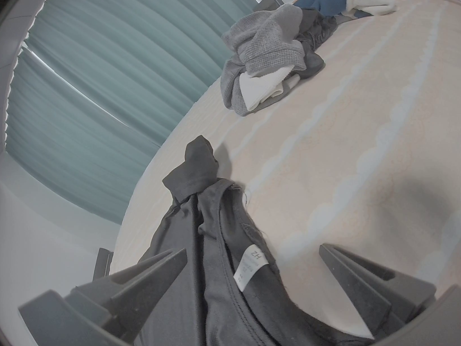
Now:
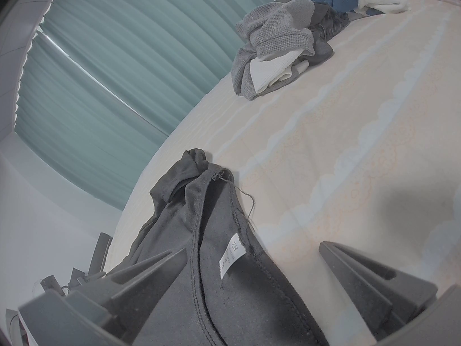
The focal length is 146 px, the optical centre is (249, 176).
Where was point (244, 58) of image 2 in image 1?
[233, 72]
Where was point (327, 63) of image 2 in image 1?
[319, 77]
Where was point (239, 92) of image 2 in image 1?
[229, 106]
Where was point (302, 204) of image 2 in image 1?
[302, 237]
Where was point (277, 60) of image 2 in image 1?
[268, 77]
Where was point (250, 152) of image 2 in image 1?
[247, 178]
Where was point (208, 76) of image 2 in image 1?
[197, 84]
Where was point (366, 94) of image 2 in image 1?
[361, 117]
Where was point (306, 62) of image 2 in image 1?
[297, 76]
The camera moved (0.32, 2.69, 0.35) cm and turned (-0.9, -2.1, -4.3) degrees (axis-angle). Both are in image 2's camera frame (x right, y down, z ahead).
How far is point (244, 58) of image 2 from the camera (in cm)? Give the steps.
Match in image 1: (233, 72)
Lens distortion: too large to triangulate
Depth ≈ 24.9 cm
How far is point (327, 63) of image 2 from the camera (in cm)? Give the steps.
Match in image 1: (319, 77)
Lens distortion: too large to triangulate
Depth ≈ 16.2 cm
